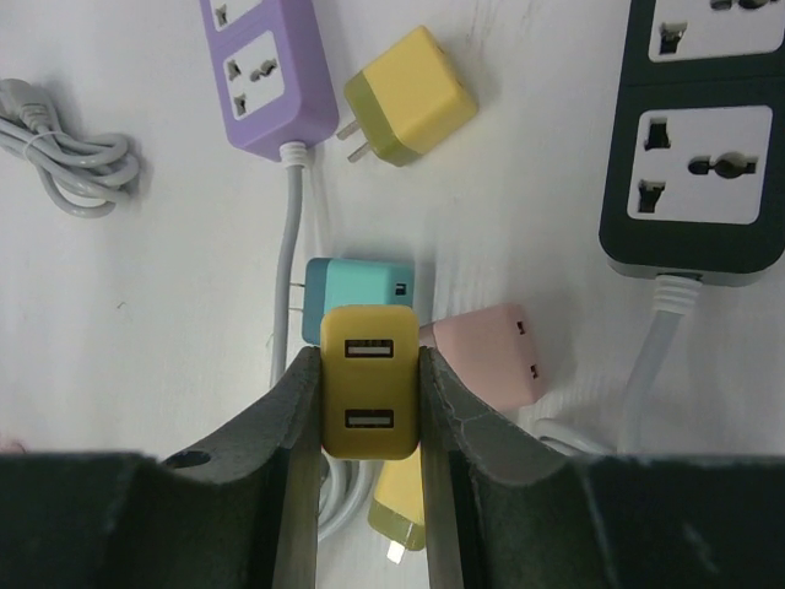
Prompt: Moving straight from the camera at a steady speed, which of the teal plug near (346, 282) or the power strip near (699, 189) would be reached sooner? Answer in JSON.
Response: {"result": "the power strip"}

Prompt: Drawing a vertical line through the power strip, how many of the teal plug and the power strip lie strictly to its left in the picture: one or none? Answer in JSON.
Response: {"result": "one"}

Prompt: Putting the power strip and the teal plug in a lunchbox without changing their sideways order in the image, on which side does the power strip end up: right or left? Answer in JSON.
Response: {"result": "right"}

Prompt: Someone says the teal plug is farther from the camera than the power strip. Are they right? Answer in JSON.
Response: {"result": "yes"}

